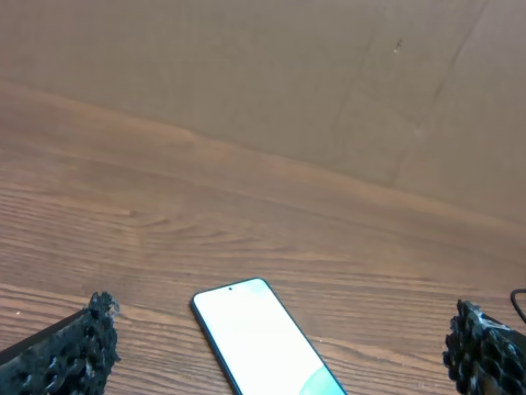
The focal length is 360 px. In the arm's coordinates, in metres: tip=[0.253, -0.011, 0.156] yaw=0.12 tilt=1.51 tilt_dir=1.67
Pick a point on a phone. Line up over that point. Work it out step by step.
Phone: pixel (272, 363)
Spot straight below the gripper: below the image
Offset right in the image ≈ 0.045 m
Offset up in the image ≈ 0.107 m
Image right, in the arm's axes = (cos(yaw), sin(yaw)) = (cos(0.12), sin(0.12)) = (0.993, 0.120)
Image up, in the arm's axes = (-sin(yaw), cos(yaw)) = (-0.120, 0.993)
Move = offset right × image right + offset up × image up = 0.045 × (0.993, 0.120) + 0.107 × (-0.120, 0.993) = (0.032, 0.112) m
Target = tip + move = (0.253, -0.011) + (0.032, 0.112) = (0.285, 0.101) m
Distance to move = √(0.032² + 0.112²) = 0.116 m
Already lined up (within 0.02 m)? 0.116 ≥ 0.02, so no
